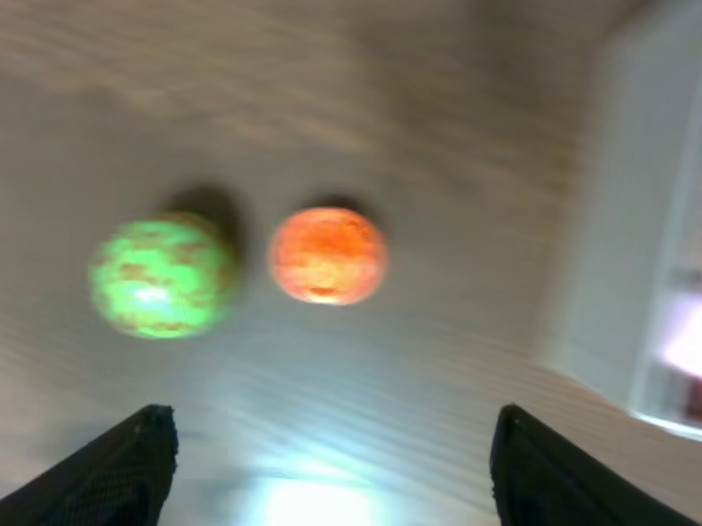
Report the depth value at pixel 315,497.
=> ~283 mm
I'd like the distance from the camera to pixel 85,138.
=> ~280 mm
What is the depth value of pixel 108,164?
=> ~280 mm
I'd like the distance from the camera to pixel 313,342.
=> ~281 mm
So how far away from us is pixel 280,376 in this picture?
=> ~281 mm
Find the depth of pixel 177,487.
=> ~284 mm
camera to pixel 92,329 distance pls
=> ~283 mm
